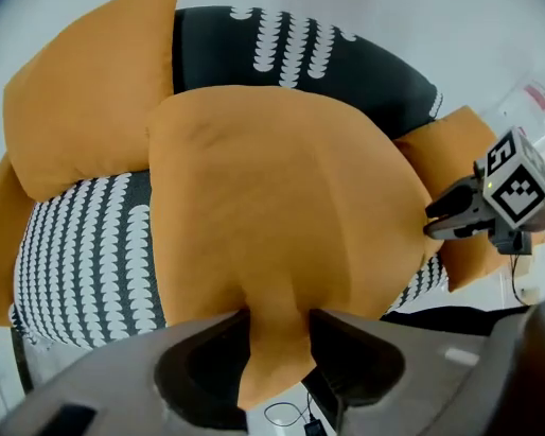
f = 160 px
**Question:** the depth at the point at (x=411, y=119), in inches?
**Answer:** 17.3 inches.

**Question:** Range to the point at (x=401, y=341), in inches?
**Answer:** 1.3 inches.

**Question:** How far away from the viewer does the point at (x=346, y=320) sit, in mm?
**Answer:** 59 millimetres.

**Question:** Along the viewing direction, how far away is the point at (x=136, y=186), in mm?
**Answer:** 286 millimetres.

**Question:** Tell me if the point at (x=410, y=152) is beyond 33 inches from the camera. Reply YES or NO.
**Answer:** NO.

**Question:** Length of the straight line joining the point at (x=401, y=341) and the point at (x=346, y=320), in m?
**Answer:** 0.028 metres.

